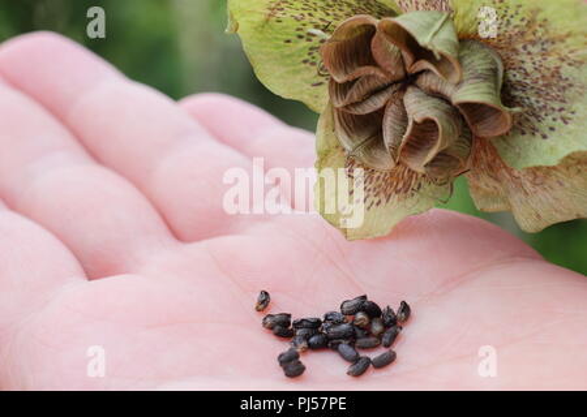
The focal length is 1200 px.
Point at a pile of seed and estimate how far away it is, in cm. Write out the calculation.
Pixel: (338, 334)
Edges: (265, 327), (401, 330)
Size in the image = √((401 - 265)² + (330 - 327)²) = 136 px
Actual size ≈ 2.3 cm
Distance = focal length × actual size / size in the image = 1200 × 2.3 / 136 = 20.3 cm
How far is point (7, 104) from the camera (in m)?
0.269
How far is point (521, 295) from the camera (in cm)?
20.4
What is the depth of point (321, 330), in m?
0.205
